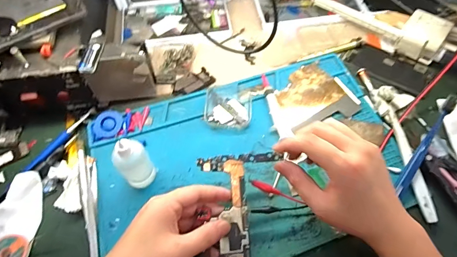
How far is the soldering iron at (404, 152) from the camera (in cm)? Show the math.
Edge pixels: (364, 69), (436, 223)
Actual size across the line of sight ~ 22.3 cm
Size in the image = sqrt((436 - 364)**2 + (223 - 69)**2) = 170 px
Focal length ~ 330 px
Depth = focal length * actual size / size in the image = 330 * 22.3 / 170 = 43.3 cm
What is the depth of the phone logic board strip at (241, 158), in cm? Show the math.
Edge pixels: (197, 166), (280, 156)
Actual size across the line of sight ~ 9.6 cm
Size in the image = sqrt((280 - 197)**2 + (166 - 156)**2) = 84 px
Depth = focal length * actual size / size in the image = 330 * 9.6 / 84 = 37.7 cm
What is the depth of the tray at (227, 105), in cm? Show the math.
Edge pixels: (204, 108), (250, 108)
Actual size across the line of sight ~ 6.6 cm
Size in the image = 250 - 204 = 46 px
Depth = focal length * actual size / size in the image = 330 * 6.6 / 46 = 47.3 cm
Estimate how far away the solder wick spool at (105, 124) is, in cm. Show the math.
Edge pixels: (88, 126), (121, 126)
Actual size across the line of sight ~ 4.3 cm
Size in the image = 121 - 88 = 33 px
Depth = focal length * actual size / size in the image = 330 * 4.3 / 33 = 43.0 cm
